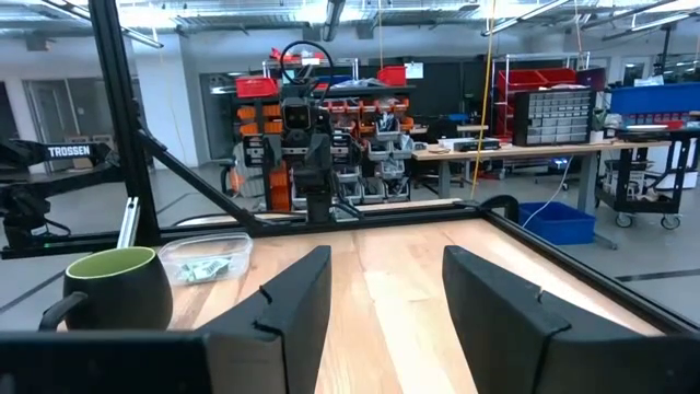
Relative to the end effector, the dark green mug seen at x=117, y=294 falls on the left.
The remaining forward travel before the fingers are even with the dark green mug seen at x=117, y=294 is 207 millimeters.
